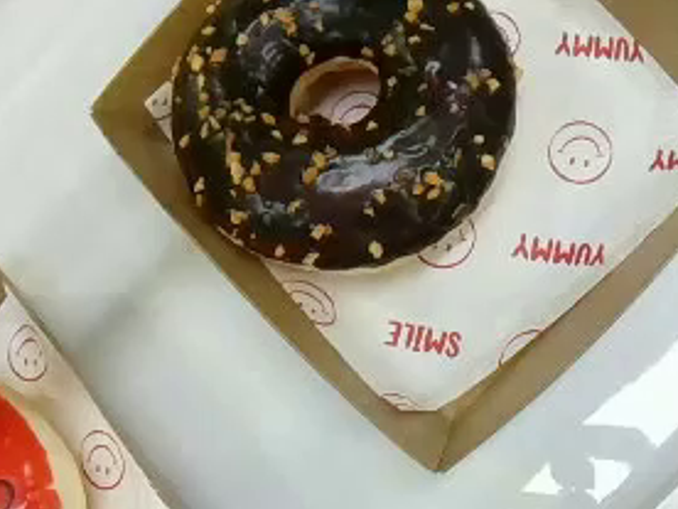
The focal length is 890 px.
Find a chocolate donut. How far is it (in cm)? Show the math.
Pixel: (315, 193)
Endpoints: (173, 105), (512, 105)
Apparent size = 512 - 173 = 339 px
True size: about 8.7 cm
Distance from the camera = focal length * true size / apparent size = 890 * 8.7 / 339 = 22.8 cm
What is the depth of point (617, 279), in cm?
22.4
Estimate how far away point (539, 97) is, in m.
0.234
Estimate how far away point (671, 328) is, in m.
0.225
